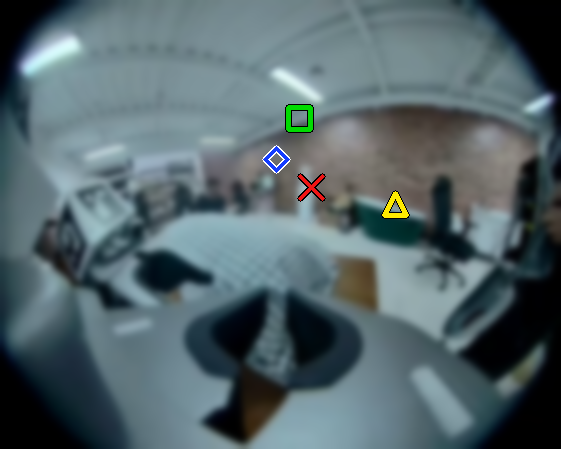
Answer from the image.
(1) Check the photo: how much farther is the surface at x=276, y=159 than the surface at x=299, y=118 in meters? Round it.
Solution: Around 0.8 m
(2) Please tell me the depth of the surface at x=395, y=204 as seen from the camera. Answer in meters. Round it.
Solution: Around 2.0 m
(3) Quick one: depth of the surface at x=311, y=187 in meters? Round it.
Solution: Around 2.9 m
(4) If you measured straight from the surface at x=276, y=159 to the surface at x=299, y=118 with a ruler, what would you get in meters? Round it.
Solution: Around 1.2 m
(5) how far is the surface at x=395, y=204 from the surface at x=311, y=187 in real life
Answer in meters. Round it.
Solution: Around 1.7 m
